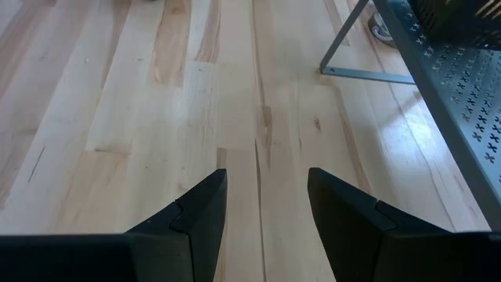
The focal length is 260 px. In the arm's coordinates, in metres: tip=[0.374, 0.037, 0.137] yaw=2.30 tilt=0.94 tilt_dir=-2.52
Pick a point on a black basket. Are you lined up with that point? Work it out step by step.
Black basket: pixel (459, 22)
Going straight down, the gripper lands at: (236, 246)
Error right in the image ~ 0.166 m
Error up in the image ~ 0.154 m
Image right, in the arm's axes = (cos(yaw), sin(yaw)) = (cos(2.30), sin(2.30)) = (-0.666, 0.746)
Image up, in the arm's axes = (-sin(yaw), cos(yaw)) = (-0.746, -0.666)
Move = error right * image right + error up * image up = 0.166 * (-0.666, 0.746) + 0.154 * (-0.746, -0.666) = (-0.225, 0.021) m
New position = tip + move = (0.374, 0.037) + (-0.225, 0.021) = (0.149, 0.058) m
Distance to move = sqrt((-0.225)**2 + 0.021**2) = 0.226 m
Lined up (within 0.02 m)? 0.226 >= 0.02, so no
